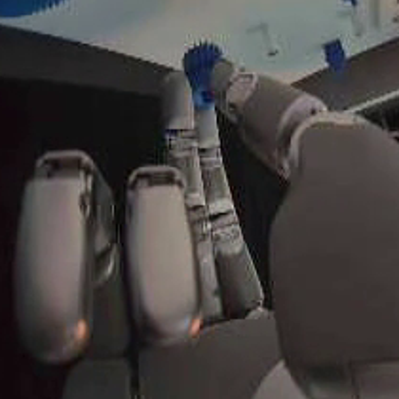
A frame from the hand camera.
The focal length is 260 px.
(1) Would you say pixel (360, 19) is behind pixel (149, 6), depth-wise, from the camera's view?
A. Yes B. No
Solution: A.
(2) Would you say pixel (185, 4) is behind pixel (236, 42), depth-wise, from the camera's view?
A. No B. Yes
Solution: A.
(3) Would you say pixel (380, 8) is behind pixel (295, 46), depth-wise, from the camera's view?
A. Yes B. No
Solution: B.
(4) What's the depth of pixel (133, 38) in this frame?
A. 293 mm B. 154 mm C. 556 mm D. 81 mm
Solution: B.
(5) How far apart are pixel (295, 46) and pixel (236, 42) in real space, point to point?
A. 15 mm B. 63 mm C. 31 mm
Solution: B.
